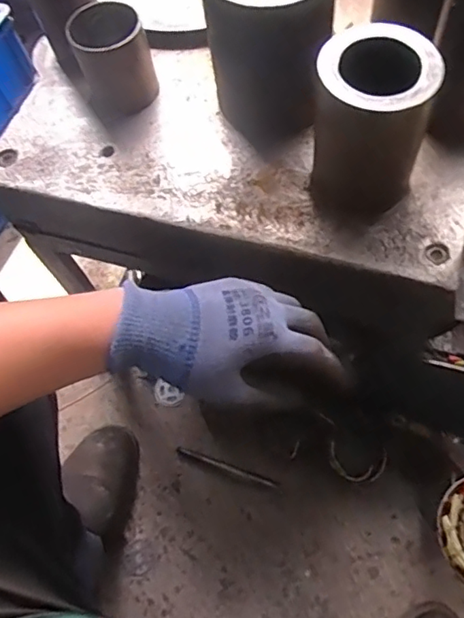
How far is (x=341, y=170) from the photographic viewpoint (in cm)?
43.5

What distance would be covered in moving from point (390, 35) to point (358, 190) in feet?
0.411

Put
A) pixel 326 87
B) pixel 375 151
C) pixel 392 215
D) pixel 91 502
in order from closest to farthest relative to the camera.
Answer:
pixel 326 87 → pixel 375 151 → pixel 392 215 → pixel 91 502

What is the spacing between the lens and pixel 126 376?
89.2cm

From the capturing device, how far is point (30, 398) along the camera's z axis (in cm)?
40.5

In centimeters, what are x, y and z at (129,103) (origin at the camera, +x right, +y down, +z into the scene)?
(-10.5, -21.3, 54.0)

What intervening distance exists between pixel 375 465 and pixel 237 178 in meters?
0.482

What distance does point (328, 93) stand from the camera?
0.369 metres

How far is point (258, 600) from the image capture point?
2.540 ft

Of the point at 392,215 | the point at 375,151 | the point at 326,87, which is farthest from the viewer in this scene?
the point at 392,215

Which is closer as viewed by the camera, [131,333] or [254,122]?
[131,333]

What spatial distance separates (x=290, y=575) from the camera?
779 mm

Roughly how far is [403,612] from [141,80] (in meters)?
0.722

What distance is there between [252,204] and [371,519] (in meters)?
0.511

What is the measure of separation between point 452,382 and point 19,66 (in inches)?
33.18

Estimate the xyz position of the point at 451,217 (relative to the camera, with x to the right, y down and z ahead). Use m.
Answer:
(0.194, -0.081, 0.462)

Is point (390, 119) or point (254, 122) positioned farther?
point (254, 122)

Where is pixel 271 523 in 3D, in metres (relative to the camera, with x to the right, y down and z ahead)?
(0.057, 0.290, 0.801)

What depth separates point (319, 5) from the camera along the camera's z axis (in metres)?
0.397

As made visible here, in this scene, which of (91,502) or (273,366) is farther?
(91,502)

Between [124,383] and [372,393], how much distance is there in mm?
382

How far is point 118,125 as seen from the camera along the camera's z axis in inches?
21.37

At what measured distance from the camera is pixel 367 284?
0.546 m
